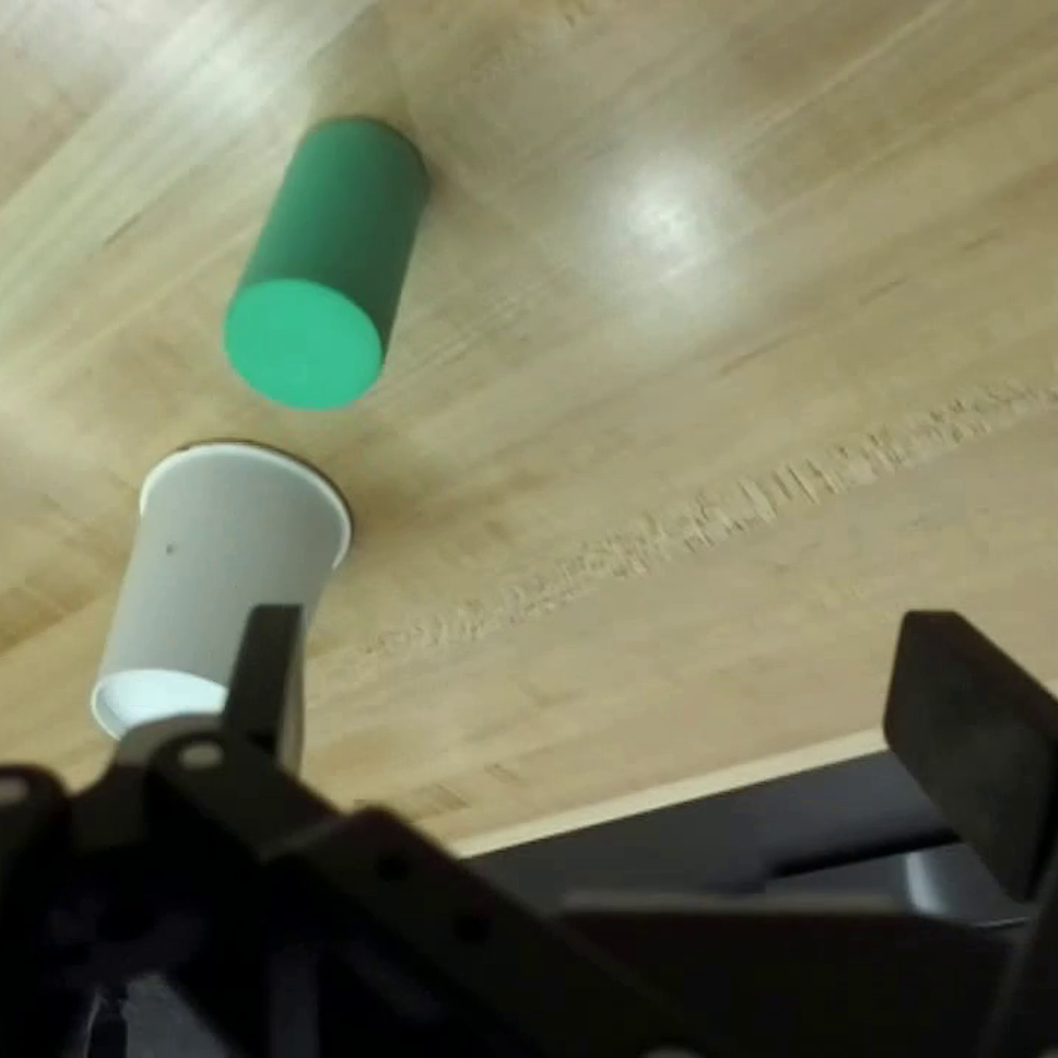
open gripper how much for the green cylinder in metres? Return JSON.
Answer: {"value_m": 0.03}
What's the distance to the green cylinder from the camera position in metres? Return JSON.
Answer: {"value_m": 0.23}
